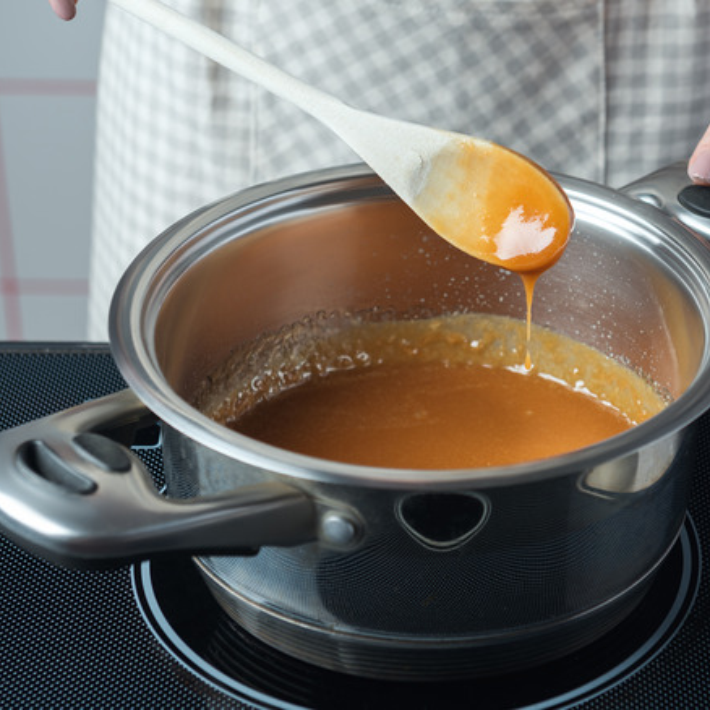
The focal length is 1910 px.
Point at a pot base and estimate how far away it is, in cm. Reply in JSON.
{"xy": [430, 649], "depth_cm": 65.3}
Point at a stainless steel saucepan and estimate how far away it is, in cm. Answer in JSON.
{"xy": [406, 522], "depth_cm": 60.7}
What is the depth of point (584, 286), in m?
0.804
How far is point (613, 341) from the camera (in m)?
0.810
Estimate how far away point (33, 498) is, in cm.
59.0
